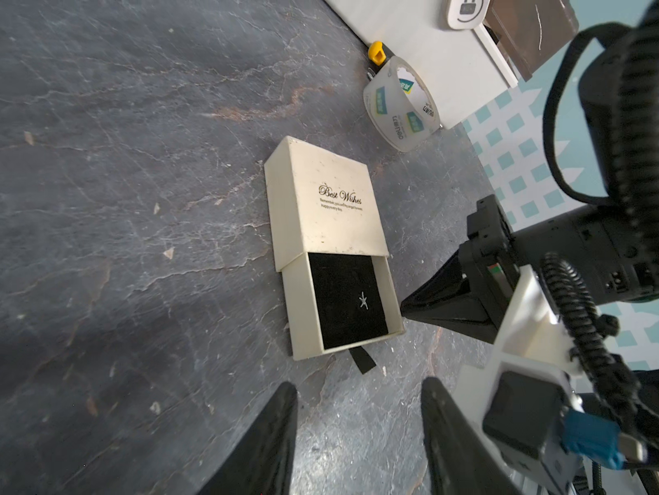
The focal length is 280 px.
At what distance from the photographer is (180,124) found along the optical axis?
7.27 inches

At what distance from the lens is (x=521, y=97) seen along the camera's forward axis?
1.852 feet

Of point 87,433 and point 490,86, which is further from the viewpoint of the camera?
point 490,86

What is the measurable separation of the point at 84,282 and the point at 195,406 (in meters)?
0.070

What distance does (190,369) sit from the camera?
142mm

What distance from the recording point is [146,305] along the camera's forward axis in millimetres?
141

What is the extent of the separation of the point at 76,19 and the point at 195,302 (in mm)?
166

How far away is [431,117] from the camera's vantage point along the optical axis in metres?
0.361

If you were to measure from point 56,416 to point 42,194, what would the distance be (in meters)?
0.086

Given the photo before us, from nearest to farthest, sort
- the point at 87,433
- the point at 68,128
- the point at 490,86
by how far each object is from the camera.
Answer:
the point at 87,433, the point at 68,128, the point at 490,86

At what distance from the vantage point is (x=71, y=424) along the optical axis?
115 mm

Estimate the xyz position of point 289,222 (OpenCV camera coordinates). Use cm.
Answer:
(-2.4, -1.5, 17.9)

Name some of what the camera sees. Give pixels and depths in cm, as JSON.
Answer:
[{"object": "box", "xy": [322, 201], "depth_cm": 18.6}]

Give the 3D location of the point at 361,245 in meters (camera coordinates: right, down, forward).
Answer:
(0.024, -0.002, 0.195)

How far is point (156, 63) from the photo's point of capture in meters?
0.190

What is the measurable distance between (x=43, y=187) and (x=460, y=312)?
9.36 inches

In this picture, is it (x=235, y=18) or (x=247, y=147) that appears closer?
(x=247, y=147)

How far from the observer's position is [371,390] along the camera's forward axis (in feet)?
0.657
